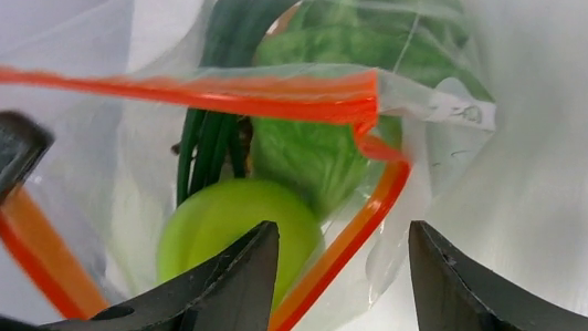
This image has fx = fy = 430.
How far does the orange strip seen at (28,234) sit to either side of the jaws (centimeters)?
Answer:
9 cm to the left
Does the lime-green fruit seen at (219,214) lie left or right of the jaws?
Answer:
left
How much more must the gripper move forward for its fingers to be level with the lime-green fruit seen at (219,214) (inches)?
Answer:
approx. 1 in
